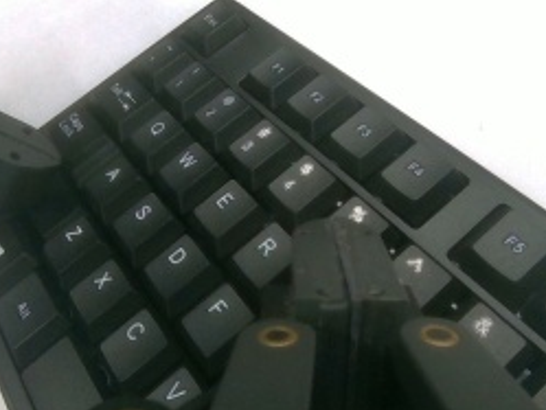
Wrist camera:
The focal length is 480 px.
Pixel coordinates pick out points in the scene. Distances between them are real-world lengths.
- Say how far the spot at pixel (242, 351) is from the spot at pixel (308, 126). Round it.
- 3 inches.
- How distant is the spot at pixel (470, 90) from the spot at pixel (457, 248)? Round it.
- 3 inches.
- I want to know how far the spot at pixel (308, 126) is from the camera. Round it.
- 5 inches.
- how about the spot at pixel (470, 90), is it farther than 10 inches from the camera
(Y/N)
- N.
- Depth to the spot at pixel (459, 20), please. Round it.
- 7 inches.
